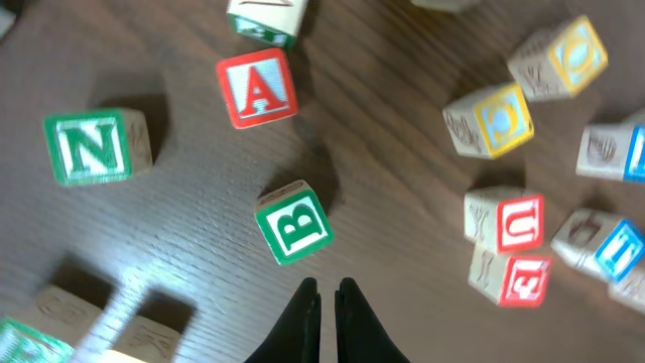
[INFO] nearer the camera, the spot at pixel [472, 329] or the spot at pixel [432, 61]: The spot at pixel [432, 61].
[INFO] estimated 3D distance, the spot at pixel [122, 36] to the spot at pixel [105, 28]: 0.3in.
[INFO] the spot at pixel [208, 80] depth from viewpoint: 6.5in.
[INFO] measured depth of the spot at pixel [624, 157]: 7.5in.
